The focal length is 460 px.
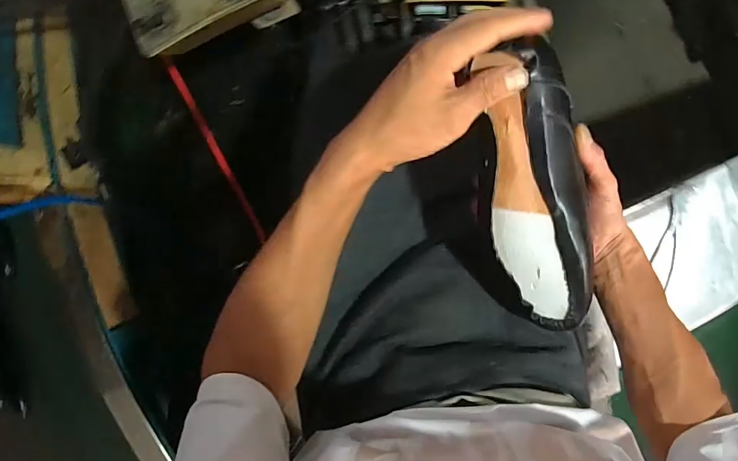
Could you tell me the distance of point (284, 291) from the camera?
0.35 metres

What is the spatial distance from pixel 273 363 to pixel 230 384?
4.1cm

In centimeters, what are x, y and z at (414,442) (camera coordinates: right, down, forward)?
(3.1, 17.9, 36.3)

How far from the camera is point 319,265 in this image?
0.36 metres

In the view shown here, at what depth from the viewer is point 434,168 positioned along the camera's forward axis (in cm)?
50.4

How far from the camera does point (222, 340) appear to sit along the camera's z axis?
36.5cm

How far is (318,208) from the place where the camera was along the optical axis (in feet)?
1.09

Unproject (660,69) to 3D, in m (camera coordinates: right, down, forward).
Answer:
(0.900, -0.536, 1.193)

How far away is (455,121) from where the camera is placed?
310 mm

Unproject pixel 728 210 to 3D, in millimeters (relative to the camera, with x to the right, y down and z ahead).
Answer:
(555, -36, 559)

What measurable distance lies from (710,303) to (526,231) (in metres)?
0.47

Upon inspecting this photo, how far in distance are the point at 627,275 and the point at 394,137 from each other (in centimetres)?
26.6

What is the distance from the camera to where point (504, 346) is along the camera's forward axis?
440mm

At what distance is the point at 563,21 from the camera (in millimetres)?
1251

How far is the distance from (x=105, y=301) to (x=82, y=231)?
0.456 feet

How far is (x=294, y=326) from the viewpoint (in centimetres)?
36.3

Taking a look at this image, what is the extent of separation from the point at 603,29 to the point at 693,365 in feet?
4.08
